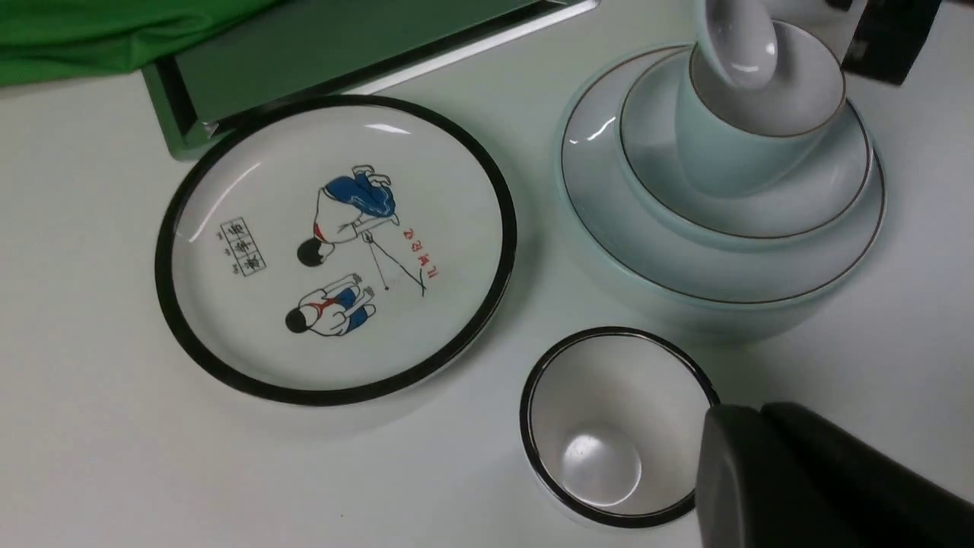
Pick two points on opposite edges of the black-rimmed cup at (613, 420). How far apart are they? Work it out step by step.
Physical span ≈ 7.6 cm
Edge pixels: (593, 520), (633, 329)
Span in the image = sqrt((633 - 593)^2 + (520 - 329)^2) = 195 px
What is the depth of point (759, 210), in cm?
38.9
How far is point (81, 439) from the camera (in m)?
0.338
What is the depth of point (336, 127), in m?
0.408
